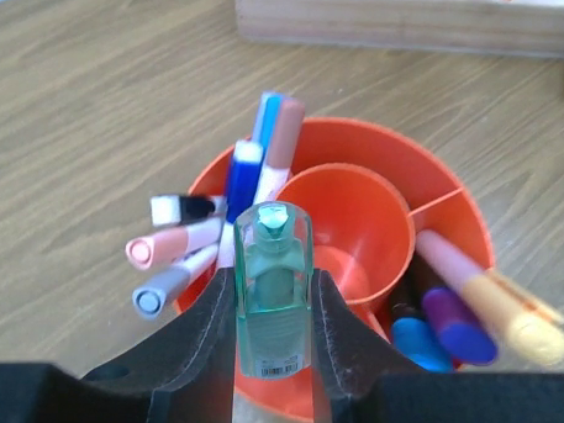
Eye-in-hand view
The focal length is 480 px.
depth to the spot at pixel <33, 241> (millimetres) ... 323
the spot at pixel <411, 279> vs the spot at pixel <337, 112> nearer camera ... spot at pixel <411, 279>
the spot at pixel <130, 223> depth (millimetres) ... 329
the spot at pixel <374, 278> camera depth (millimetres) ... 219
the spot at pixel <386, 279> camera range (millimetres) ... 204
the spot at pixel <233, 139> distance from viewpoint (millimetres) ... 359
